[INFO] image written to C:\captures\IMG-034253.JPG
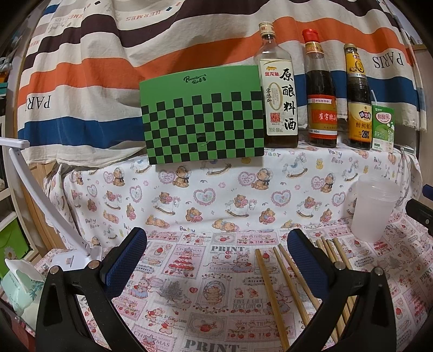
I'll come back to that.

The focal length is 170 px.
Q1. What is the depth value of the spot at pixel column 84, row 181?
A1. approximately 294mm

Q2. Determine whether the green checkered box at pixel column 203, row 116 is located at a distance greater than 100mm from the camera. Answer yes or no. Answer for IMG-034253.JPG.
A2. yes

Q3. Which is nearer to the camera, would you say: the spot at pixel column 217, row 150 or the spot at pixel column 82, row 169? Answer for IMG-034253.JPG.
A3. the spot at pixel column 217, row 150

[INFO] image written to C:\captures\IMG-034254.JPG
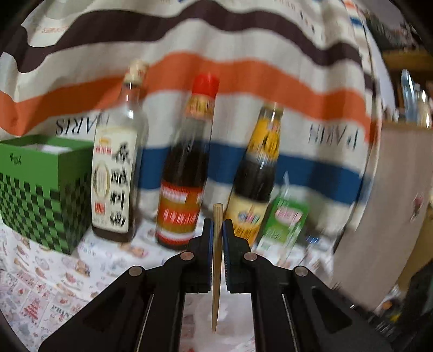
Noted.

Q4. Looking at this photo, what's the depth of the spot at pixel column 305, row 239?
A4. approximately 326mm

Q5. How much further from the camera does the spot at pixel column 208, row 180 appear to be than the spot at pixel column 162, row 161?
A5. approximately 46mm

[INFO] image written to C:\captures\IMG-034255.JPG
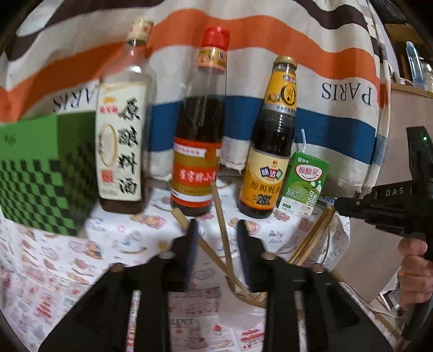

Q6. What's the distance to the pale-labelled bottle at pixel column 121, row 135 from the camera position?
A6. approximately 158mm

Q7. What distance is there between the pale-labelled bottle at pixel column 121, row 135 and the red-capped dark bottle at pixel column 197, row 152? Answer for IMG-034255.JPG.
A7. approximately 90mm

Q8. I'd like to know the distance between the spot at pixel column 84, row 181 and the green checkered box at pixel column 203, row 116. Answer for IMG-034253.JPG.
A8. approximately 307mm

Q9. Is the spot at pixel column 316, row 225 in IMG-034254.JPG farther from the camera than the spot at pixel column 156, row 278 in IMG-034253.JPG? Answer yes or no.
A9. yes

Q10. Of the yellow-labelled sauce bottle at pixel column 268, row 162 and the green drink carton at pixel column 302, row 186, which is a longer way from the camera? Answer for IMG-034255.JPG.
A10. the green drink carton

